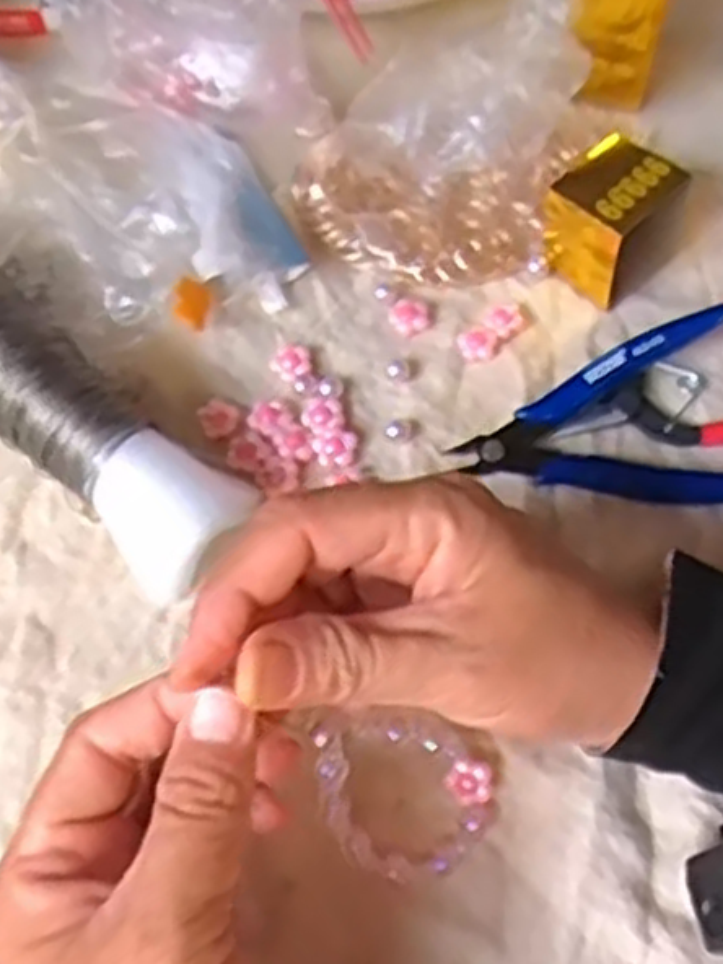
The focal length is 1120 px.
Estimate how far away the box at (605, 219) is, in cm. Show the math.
Edge pixels: (644, 148), (562, 279)
Actual size ≈ 6.1 cm
Apparent size = √((644 - 562)² + (279 - 148)²) = 155 px
Distance = focal length · actual size / apparent size = 1120 · 6.1 / 155 = 44.1 cm
